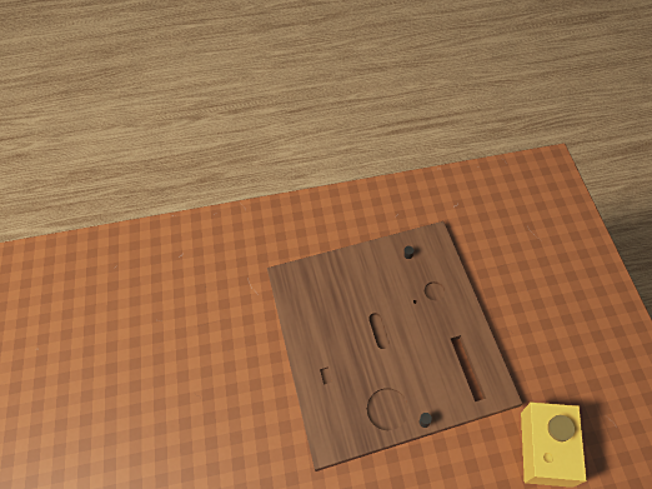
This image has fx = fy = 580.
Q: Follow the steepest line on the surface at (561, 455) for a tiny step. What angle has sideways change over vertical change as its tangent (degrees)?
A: 90°.
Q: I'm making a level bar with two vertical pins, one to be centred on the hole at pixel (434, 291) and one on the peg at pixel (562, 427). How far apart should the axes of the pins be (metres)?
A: 0.182 m.
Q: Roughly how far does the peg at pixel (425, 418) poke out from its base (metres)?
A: 0.015 m.
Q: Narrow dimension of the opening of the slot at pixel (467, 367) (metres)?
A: 0.012 m.
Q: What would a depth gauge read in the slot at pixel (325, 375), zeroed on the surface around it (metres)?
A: 0.004 m.
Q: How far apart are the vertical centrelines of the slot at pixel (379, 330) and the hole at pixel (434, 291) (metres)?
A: 0.075 m.
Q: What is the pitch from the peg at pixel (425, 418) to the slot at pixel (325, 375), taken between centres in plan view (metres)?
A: 0.107 m.
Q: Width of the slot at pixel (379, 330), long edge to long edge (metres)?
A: 0.013 m.
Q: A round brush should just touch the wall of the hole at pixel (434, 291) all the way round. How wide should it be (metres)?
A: 0.022 m.
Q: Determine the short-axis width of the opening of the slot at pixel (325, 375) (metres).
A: 0.009 m.
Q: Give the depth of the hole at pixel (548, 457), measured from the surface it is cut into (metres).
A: 0.003 m.
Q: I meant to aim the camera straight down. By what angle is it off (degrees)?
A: 30°.
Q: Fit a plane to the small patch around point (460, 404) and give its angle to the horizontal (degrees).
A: 0°.
